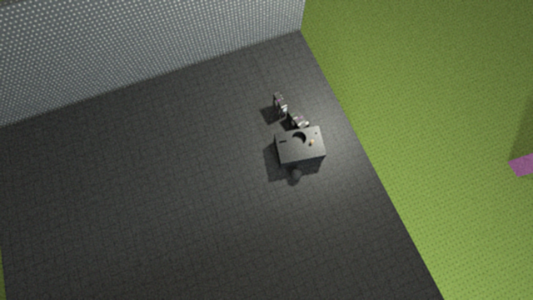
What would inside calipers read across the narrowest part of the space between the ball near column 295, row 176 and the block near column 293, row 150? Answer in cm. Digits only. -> 1.2
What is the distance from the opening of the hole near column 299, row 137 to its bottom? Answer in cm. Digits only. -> 2.8
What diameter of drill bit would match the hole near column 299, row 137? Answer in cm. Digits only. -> 5.1
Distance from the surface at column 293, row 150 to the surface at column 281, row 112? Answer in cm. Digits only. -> 15.8
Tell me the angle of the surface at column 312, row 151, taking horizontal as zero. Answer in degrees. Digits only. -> 0
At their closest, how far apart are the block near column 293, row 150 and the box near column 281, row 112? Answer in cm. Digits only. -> 8.3
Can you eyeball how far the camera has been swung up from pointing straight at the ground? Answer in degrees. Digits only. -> 18
